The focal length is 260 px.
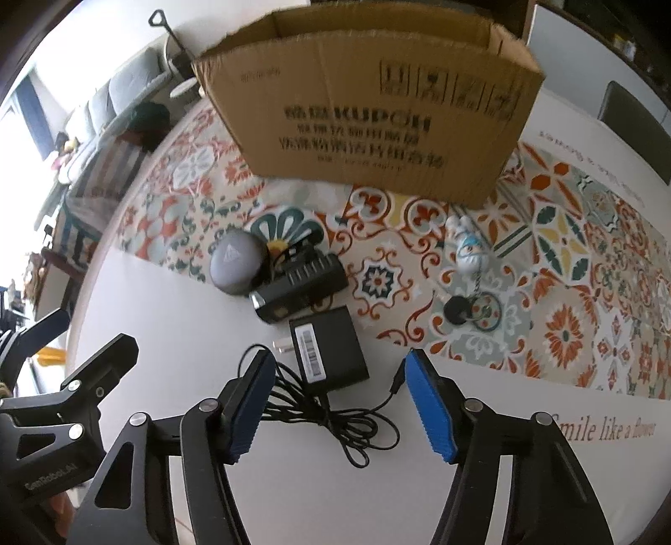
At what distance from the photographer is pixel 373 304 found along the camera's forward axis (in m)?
0.19

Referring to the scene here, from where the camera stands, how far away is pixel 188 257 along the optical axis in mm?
232

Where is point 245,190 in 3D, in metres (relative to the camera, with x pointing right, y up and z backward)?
(-0.100, 0.105, -0.249)

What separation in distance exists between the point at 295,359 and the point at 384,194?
0.16 metres

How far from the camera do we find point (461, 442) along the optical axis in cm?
6.1

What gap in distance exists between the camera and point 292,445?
16.8cm

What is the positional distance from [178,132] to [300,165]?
0.31 meters

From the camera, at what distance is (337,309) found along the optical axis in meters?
0.17

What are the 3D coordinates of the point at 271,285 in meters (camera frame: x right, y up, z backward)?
(-0.048, 0.002, -0.180)

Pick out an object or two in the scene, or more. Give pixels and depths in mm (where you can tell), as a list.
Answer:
- dark chair (633, 122)
- black power adapter (331, 352): 157 mm
- small white-and-blue figurine keychain (468, 252): 174 mm
- round grey case (237, 264): 189 mm
- open cardboard box (378, 113): 140 mm

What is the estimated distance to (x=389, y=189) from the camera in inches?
8.67

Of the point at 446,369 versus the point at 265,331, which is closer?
the point at 446,369

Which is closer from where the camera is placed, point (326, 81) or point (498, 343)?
point (326, 81)

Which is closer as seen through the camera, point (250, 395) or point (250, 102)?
point (250, 395)

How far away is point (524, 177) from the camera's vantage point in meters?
0.22

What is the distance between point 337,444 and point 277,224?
0.19 metres

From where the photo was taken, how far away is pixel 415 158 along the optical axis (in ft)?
0.56

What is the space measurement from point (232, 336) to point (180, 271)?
0.10m
